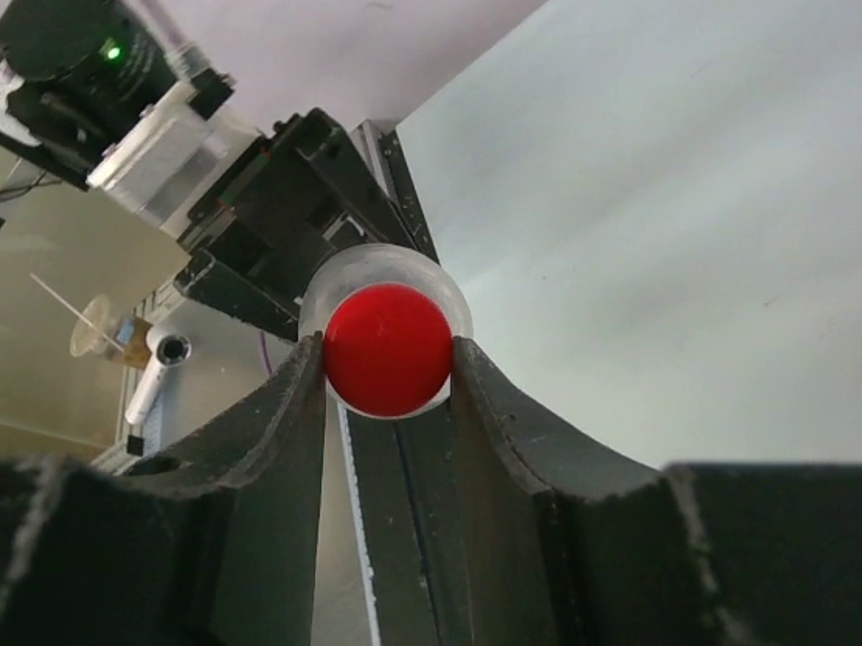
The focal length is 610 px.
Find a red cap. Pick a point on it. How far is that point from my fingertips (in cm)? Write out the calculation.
Where the fingertips would meet: at (391, 346), depth ≈ 14.9 cm
Red cap: at (387, 336), depth ≈ 14.8 cm
Ahead = object depth - fingertip depth = 14.8 - 14.9 = -0.1 cm
Right of the fingertips ≈ -0.1 cm
Down from the fingertips ≈ -0.3 cm
Distance = √(ahead² + right² + down²) = √((-0.1)² + (-0.1)² + (-0.3)²) = 0.3 cm
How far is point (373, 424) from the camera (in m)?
0.613
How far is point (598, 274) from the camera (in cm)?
53.0
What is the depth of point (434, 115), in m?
0.785
